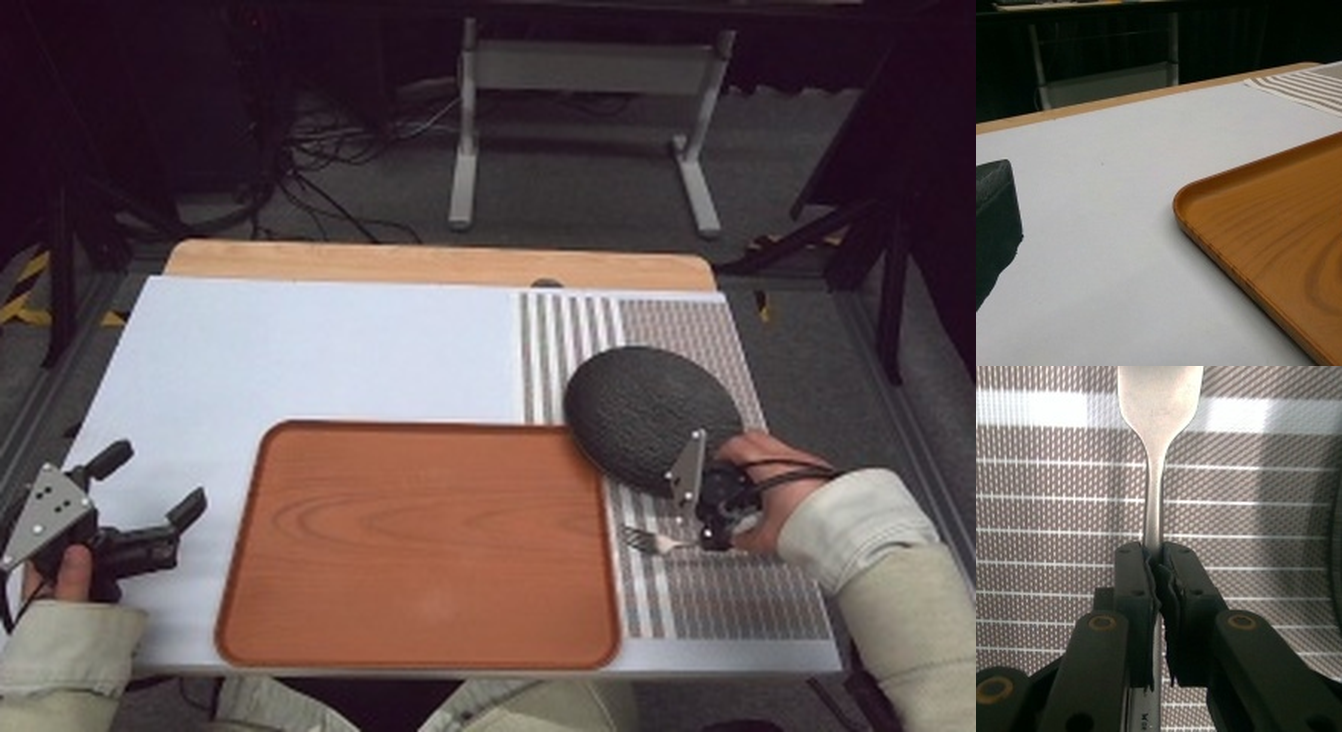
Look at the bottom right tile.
[INFO] sensor-to-striped placemat near [1028, 555] distance: 123 millimeters
[INFO] sensor-to-silver fork near [1152, 458] distance: 93 millimeters
[INFO] sensor-to-pixel [1054, 688] distance: 52 millimeters
[INFO] sensor-to-pixel [976, 613] distance: 128 millimeters
